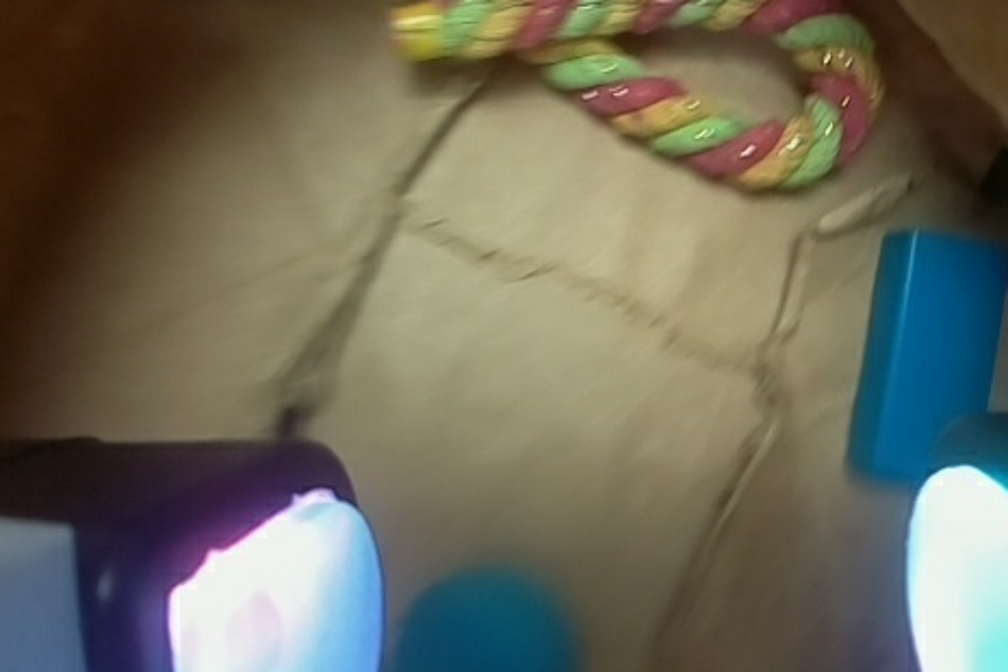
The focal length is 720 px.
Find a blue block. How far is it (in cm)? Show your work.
Location: (939, 285)
Edge pixels: (907, 482), (950, 236)
Span in pixels = √((950 − 907)² + (482 − 236)²) = 250 px
True span ≈ 6.3 cm
Depth = focal length × true span / span in pixels = 720 × 6.3 / 250 = 18.1 cm
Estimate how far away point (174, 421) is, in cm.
17.0
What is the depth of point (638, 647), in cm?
17.6
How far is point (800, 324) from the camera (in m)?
0.190
